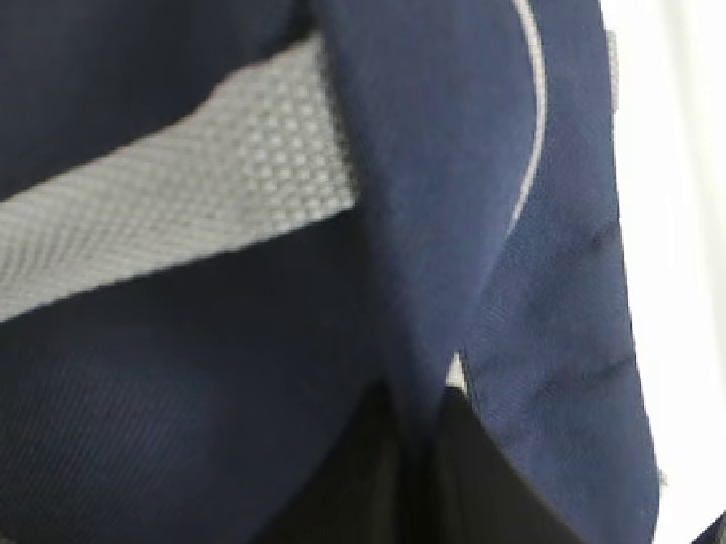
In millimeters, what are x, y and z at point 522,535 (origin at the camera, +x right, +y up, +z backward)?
(16, -26, -77)

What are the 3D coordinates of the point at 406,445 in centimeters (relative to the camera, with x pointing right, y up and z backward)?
(0.6, -2.4, -10.7)

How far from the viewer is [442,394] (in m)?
0.109

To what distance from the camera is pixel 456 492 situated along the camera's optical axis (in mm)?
86

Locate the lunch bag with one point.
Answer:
[133, 392]

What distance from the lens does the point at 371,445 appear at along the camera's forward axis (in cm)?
9.6

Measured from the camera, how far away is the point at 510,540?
76 mm

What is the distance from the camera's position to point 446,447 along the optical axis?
96mm

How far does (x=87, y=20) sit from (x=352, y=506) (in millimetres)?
90

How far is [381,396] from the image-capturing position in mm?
113

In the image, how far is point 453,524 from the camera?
80 millimetres

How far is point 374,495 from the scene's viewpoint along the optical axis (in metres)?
0.085
